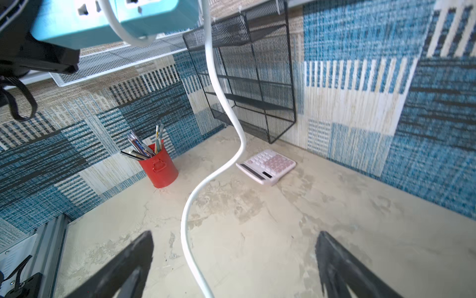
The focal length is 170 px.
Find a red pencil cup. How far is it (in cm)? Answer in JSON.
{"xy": [159, 168], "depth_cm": 54.0}
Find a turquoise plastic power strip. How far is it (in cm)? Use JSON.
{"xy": [72, 24], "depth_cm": 14.5}
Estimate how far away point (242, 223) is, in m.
0.40
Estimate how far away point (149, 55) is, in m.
0.57
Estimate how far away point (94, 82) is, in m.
0.54
